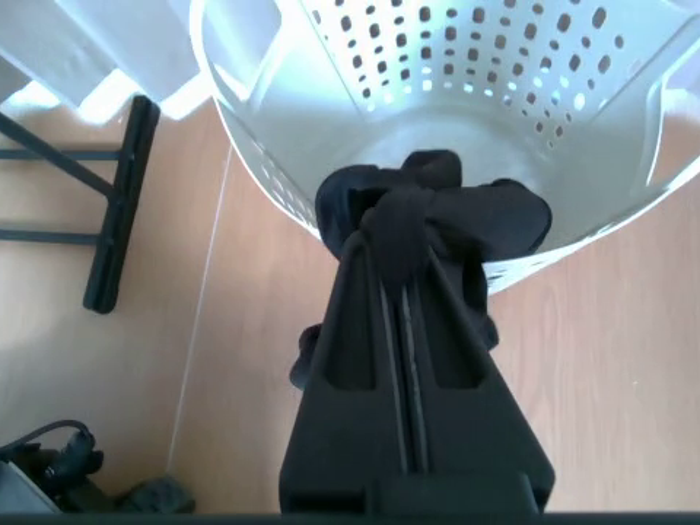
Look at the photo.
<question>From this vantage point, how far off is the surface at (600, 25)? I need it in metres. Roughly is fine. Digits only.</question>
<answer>0.49</answer>
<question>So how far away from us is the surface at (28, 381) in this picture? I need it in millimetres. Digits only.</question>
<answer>798</answer>
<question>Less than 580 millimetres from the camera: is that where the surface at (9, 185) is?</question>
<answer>no</answer>
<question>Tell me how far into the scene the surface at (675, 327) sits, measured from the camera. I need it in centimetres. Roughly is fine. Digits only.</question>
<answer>65</answer>
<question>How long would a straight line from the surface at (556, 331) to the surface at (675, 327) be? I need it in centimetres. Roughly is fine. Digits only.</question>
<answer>16</answer>
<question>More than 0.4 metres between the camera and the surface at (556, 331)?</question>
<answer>yes</answer>
